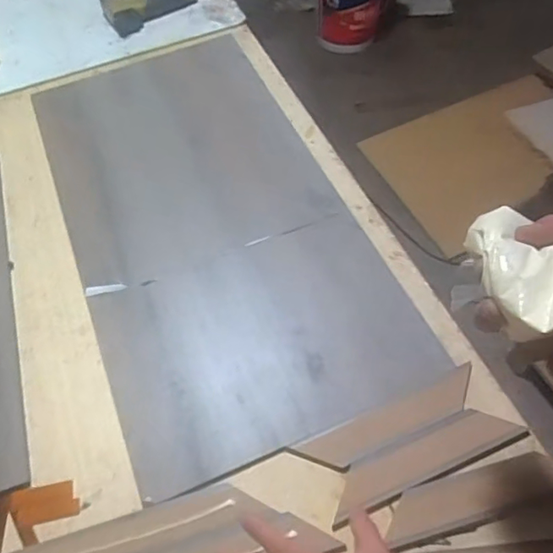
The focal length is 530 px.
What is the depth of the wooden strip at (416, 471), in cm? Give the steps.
Edge pixels: (333, 521), (521, 426)
Real span ≈ 21.6 cm
Apparent span = √((521 − 333)² + (521 − 426)²) = 211 px
Depth = focal length × real span ÷ apparent span = 530 × 21.6 ÷ 211 = 54.3 cm
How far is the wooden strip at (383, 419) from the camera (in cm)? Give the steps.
Edge pixels: (291, 453), (471, 366)
Real span ≈ 21.2 cm
Apparent span = √((471 − 291)² + (453 − 366)²) = 200 px
Depth = focal length × real span ÷ apparent span = 530 × 21.2 ÷ 200 = 56.2 cm
